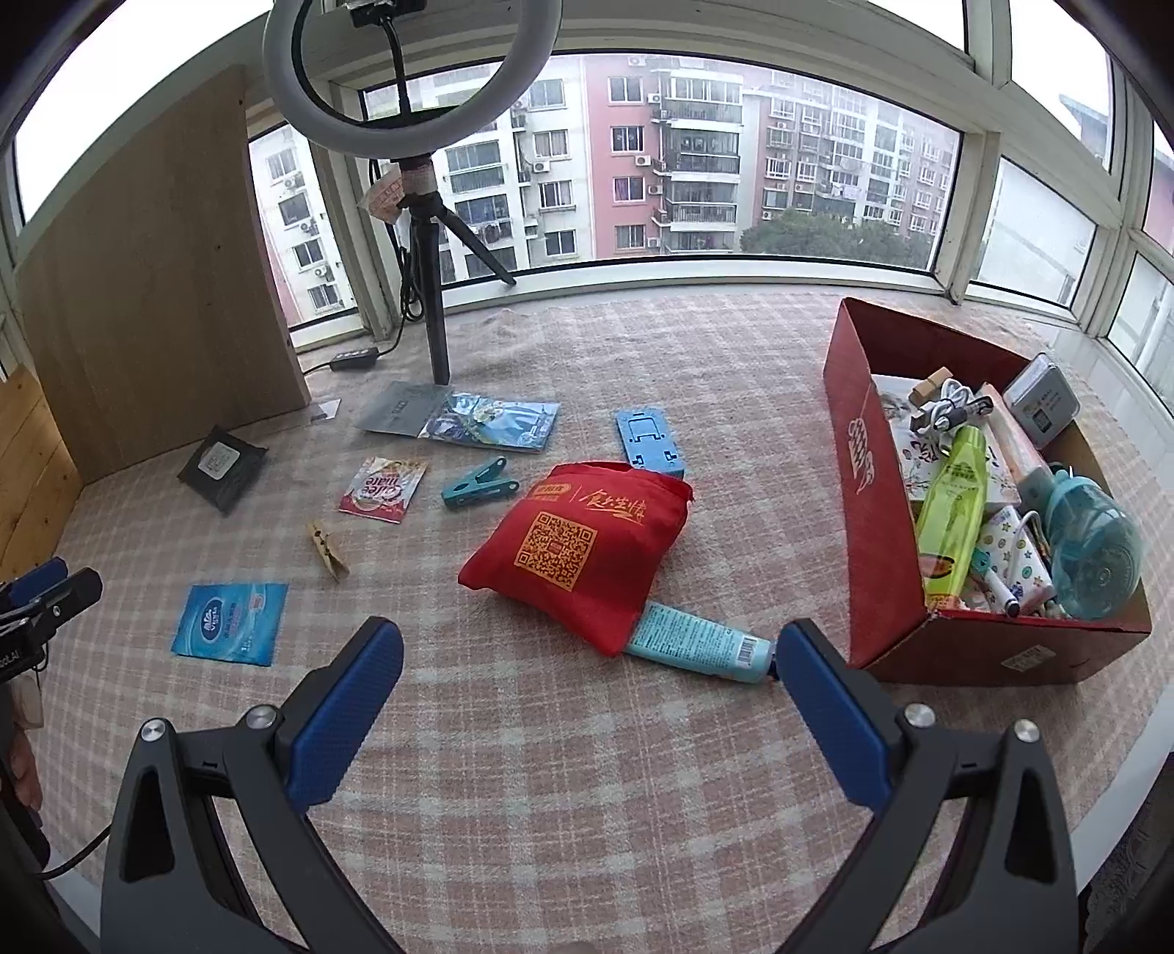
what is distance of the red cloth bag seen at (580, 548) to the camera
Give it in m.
0.238 m.
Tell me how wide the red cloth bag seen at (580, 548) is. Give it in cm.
8.9 cm.
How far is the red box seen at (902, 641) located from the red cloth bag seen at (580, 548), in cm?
17.3 cm.
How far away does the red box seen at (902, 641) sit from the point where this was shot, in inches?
6.6 in.
